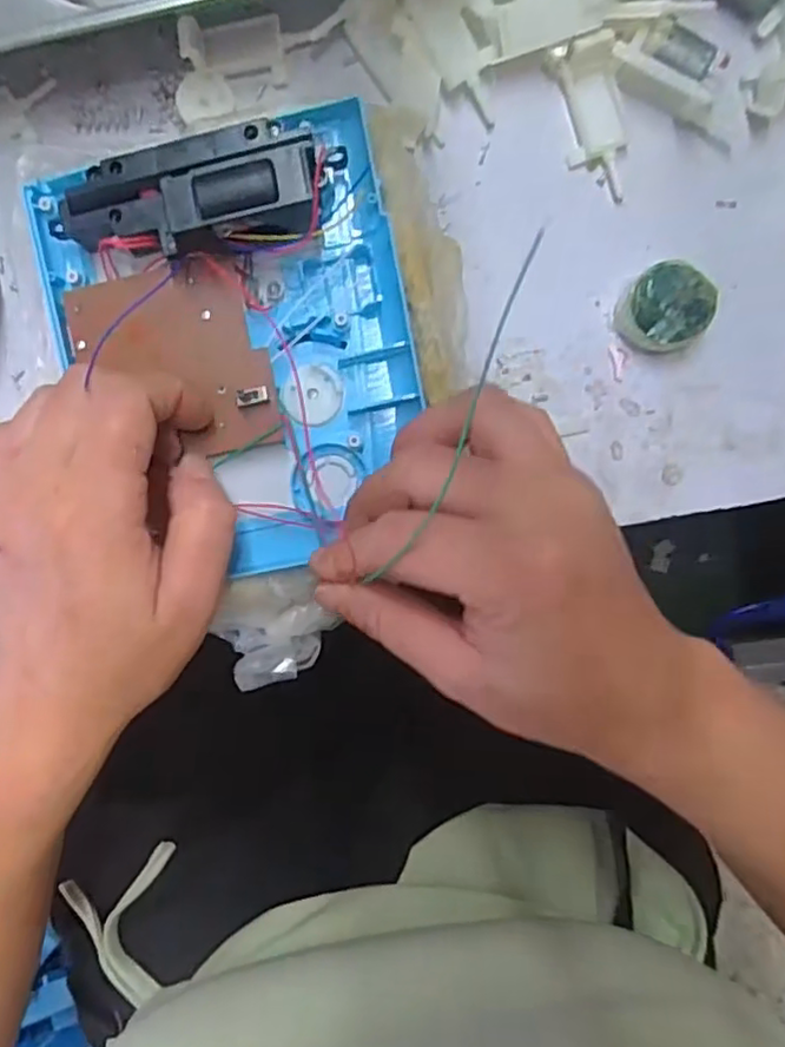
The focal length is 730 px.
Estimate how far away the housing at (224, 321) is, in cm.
26.7
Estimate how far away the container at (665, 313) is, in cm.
29.4
